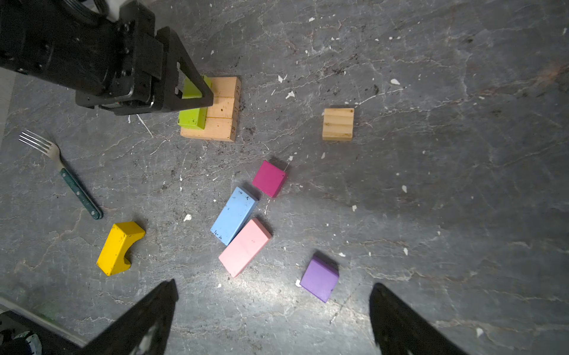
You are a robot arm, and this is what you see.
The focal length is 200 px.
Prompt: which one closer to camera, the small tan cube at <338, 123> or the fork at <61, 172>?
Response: small tan cube

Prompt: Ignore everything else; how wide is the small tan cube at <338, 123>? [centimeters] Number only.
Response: 3.1

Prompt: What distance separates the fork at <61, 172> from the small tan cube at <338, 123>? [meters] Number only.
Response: 0.442

